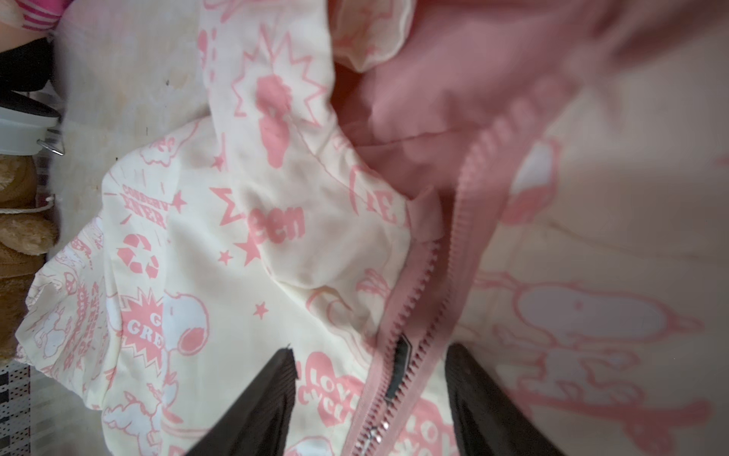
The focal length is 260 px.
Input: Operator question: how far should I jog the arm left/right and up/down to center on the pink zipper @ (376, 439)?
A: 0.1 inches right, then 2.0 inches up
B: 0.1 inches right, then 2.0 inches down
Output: B: 0.1 inches right, then 2.0 inches down
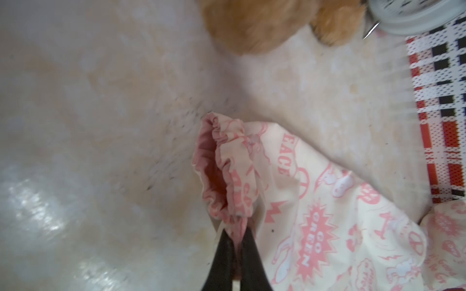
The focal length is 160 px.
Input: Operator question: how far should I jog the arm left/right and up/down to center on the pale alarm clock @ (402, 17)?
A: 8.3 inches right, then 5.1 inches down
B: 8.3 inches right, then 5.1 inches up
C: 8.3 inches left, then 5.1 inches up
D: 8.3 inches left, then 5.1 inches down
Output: B: 8.3 inches right, then 5.1 inches up
